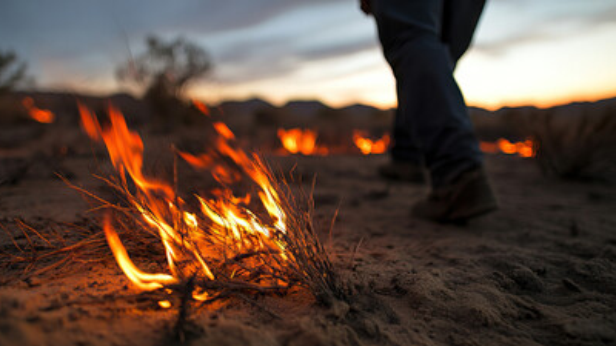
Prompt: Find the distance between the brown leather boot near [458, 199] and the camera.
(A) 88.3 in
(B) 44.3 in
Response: (B)

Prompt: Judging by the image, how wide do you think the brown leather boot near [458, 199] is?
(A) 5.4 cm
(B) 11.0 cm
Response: (B)

